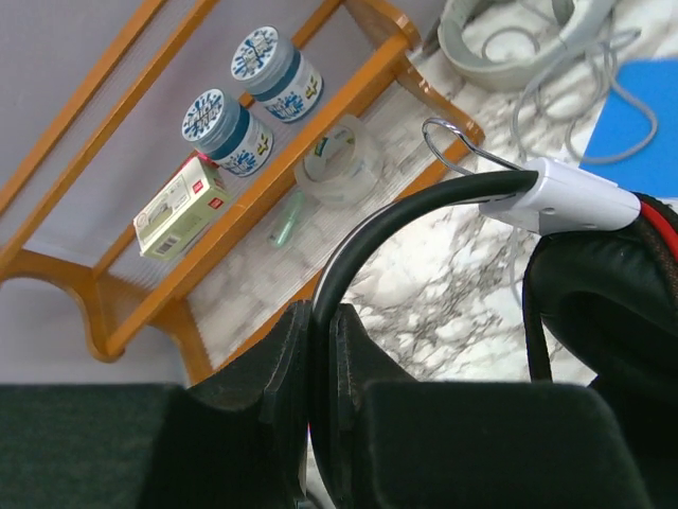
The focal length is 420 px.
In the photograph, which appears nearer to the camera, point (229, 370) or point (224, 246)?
point (229, 370)

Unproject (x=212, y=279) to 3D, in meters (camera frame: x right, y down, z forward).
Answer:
(-0.207, 0.031, 0.661)

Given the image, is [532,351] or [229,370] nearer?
[229,370]

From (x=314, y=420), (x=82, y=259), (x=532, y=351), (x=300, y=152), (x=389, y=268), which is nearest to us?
(x=314, y=420)

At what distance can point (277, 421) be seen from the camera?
0.054 metres

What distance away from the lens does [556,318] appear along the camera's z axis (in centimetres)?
17.6

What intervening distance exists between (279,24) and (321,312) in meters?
0.458

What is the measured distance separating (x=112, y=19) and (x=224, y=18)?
0.111 m

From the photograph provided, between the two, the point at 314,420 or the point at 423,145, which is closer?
the point at 314,420

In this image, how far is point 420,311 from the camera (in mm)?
466

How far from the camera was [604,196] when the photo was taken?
13.4cm

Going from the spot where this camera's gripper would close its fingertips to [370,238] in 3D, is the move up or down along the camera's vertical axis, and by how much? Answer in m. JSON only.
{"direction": "up", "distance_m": 0.025}

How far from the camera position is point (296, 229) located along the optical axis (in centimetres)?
59.6

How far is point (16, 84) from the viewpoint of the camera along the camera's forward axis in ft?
1.411

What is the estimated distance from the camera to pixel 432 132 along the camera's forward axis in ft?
1.723

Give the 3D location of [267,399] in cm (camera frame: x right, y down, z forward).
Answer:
(-1.1, 2.1, 6.2)

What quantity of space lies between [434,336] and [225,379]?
1.291 feet

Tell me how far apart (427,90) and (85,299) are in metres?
0.494

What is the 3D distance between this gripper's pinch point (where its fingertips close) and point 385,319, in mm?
345

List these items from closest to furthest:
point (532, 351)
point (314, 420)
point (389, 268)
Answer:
point (314, 420), point (532, 351), point (389, 268)

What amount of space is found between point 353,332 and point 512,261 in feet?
1.185

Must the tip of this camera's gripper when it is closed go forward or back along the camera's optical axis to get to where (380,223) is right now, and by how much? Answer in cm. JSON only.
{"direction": "back", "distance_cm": 1.9}

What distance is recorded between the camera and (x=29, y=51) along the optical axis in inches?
16.22

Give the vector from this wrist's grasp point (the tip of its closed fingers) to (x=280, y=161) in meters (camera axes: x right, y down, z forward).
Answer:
(-0.057, -0.118, 0.273)

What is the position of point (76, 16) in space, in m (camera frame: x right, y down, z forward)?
(-0.261, -0.239, 0.403)

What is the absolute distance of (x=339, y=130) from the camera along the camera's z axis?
21.22 inches

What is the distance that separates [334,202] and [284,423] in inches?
19.23
